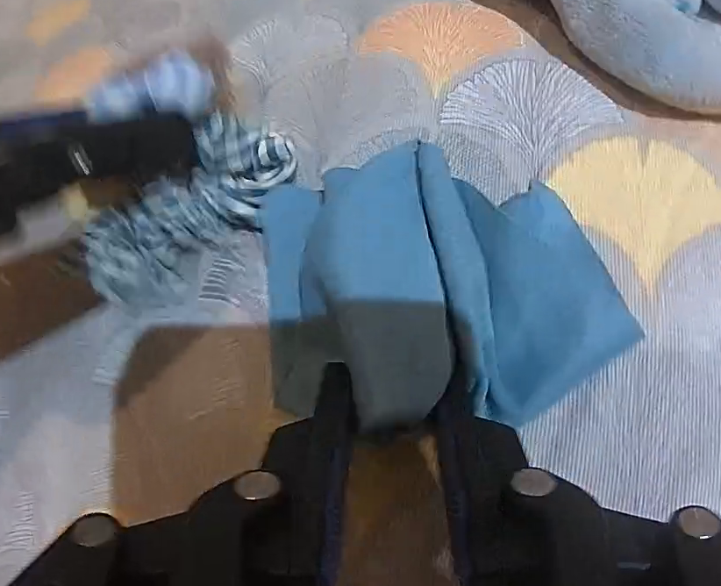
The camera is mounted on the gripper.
<question>Where along the depth axis is point [305, 215], counting from the camera?
A: 0.100 m
B: 0.157 m</question>
<answer>B</answer>
<question>What is the distance between the camera and point [632, 254]?
A: 0.130 m
B: 0.215 m
C: 0.355 m</question>
<answer>A</answer>
<question>Of point [358, 497] and point [333, 155], which one is farther from the camera?
A: point [358, 497]
B: point [333, 155]</question>
<answer>B</answer>
<question>Give me the direct distance from point [263, 356] to point [632, 254].
A: 0.103 m
B: 0.194 m
C: 0.363 m</question>
<answer>A</answer>
<question>Point [247, 432] — depth?
A: 0.015 m
B: 0.065 m
C: 0.139 m
D: 0.031 m</question>
<answer>C</answer>
<question>Point [263, 356] is less than 0.08 m from camera, true?
A: No
B: Yes</question>
<answer>A</answer>
<question>From this vantage point, how far off is point [110, 483]?
A: 0.212 m
B: 0.142 m
C: 0.095 m
D: 0.317 m</question>
<answer>B</answer>
